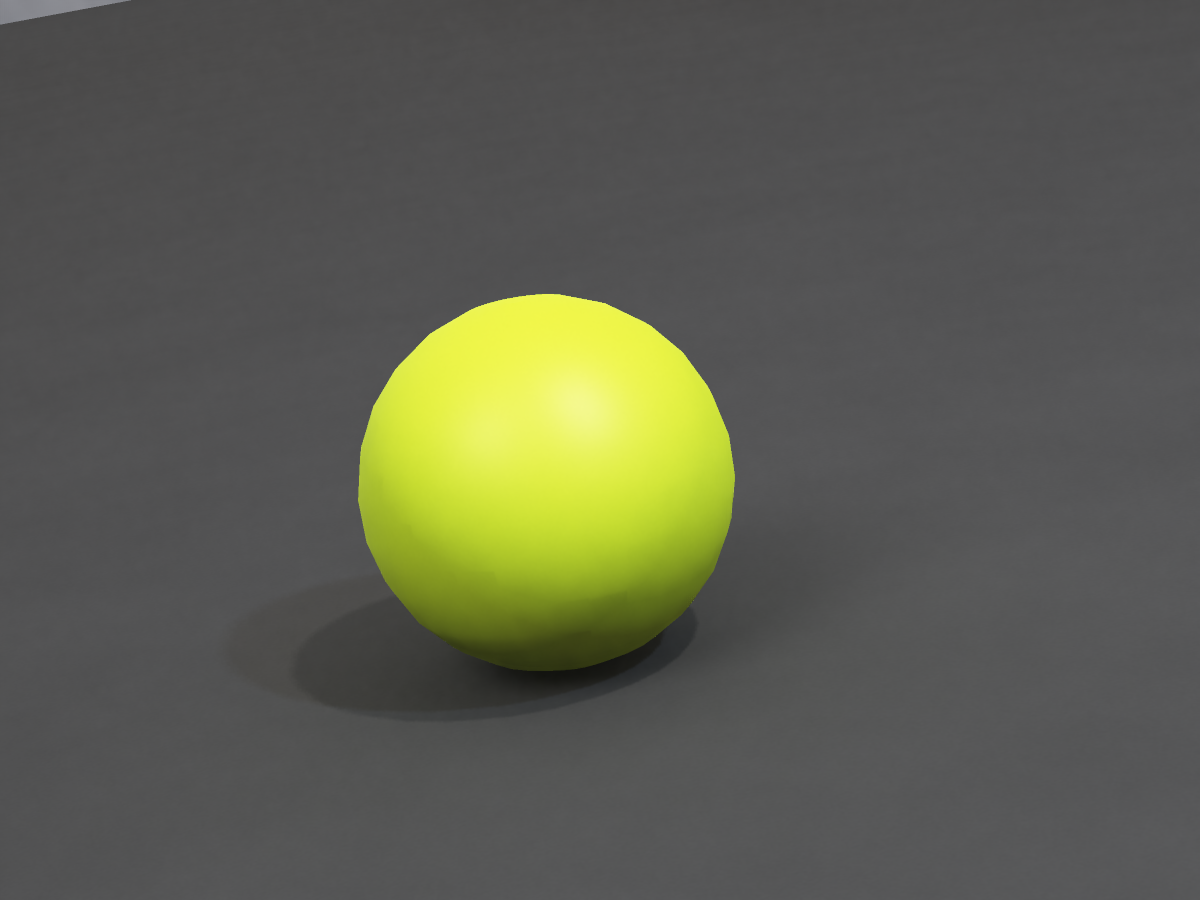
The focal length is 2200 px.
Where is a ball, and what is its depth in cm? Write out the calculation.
Location: (546, 483)
Edges: (546, 294), (546, 670)
Span in pixels = 670 − 294 = 376 px
Physical span ≈ 6.5 cm
Distance = focal length × physical span / span in pixels = 2200 × 6.5 / 376 = 38.0 cm
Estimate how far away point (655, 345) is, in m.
0.38
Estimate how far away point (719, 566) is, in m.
0.43
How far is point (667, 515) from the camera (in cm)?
36.5
